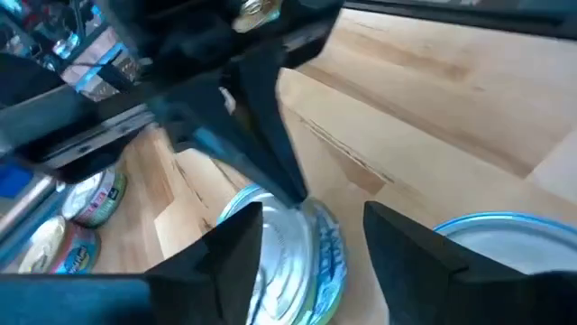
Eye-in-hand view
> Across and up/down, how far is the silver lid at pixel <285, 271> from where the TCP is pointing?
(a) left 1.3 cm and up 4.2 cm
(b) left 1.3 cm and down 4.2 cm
b
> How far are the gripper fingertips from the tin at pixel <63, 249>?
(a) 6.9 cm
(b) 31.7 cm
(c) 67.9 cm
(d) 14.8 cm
b
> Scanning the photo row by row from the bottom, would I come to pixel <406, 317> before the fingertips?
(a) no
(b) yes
b
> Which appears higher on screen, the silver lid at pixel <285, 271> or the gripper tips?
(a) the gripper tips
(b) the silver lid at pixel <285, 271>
a
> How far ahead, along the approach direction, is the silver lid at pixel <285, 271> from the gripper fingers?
2.0 cm
